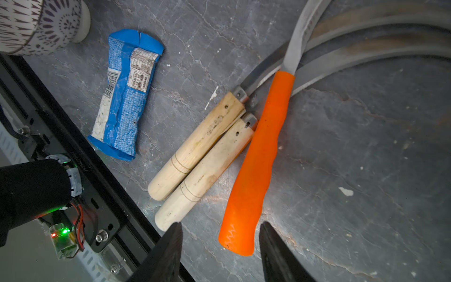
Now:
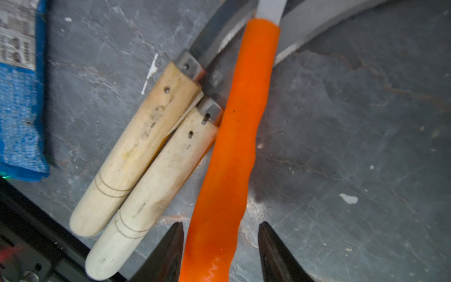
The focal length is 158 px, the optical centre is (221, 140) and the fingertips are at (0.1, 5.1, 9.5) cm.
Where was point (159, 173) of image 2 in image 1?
[214, 156]
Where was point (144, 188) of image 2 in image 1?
[204, 166]
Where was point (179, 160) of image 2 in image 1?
[228, 149]
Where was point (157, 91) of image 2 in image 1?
[220, 107]
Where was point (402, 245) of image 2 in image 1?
[392, 234]
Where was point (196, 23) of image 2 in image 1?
[244, 70]
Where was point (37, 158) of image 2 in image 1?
[132, 145]
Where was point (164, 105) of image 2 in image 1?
[223, 115]
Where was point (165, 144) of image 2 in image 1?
[220, 139]
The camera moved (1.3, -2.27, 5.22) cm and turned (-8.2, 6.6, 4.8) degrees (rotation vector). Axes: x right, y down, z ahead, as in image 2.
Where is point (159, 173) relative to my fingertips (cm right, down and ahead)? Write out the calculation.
Match in image 1: (214, 156)
Lens distortion: small
Corrected for the turn = (214, 156) rotated by (8.2, -6.6, -4.8) degrees = (196, 135)
Parallax in y = 135 - 173 = -38 px
Pixels from centre = 135 - 140 = -5 px
Depth = (focal length · move down - pixels from centre · move ahead) / parallax = (158 · (-2.27) - (-5) · 5.22) / (-38) = (-358.66 - (-26.1)) / (-38) = -332.56 / (-38) = 8.8 cm
Right of the camera = (x - centre x) · depth / focal length = (159 - 221) · 8.8 / 158 = -3.5 cm
Down from the camera = (y - centre y) · depth / focal length = (173 - 140) · 8.8 / 158 = 1.8 cm
From the fingertips = (right, down, depth) - fingertips = (-3.5, 1.8, 8.8) - (0.1, 5.1, 9.5) = (-3.6, -3.3, -0.7) cm
If I closed now, would that point be between the fingertips? no
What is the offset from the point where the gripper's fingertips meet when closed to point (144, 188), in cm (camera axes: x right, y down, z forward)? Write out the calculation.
Match in image 1: (204, 166)
Lens distortion: small
Corrected for the turn = (204, 166) rotated by (8.2, -6.6, -4.8) degrees = (187, 146)
Parallax in x = 187 - 144 = 43 px
Pixels from centre = 187 - 221 = -34 px
Depth = (focal length · move right - pixels from centre · move ahead) / parallax = (158 · 1.3 - (-34) · 5.22) / 43 = (205.4 - (-177.48)) / 43 = 382.88 / 43 = 8.9 cm
Right of the camera ≈ -4.3 cm
Down from the camera ≈ 2.5 cm
From the fingertips = (right, down, depth) - fingertips = (-4.3, 2.5, 8.9) - (0.1, 5.1, 9.5) = (-4.4, -2.6, -0.6) cm
If I closed now, would that point be between the fingertips? no
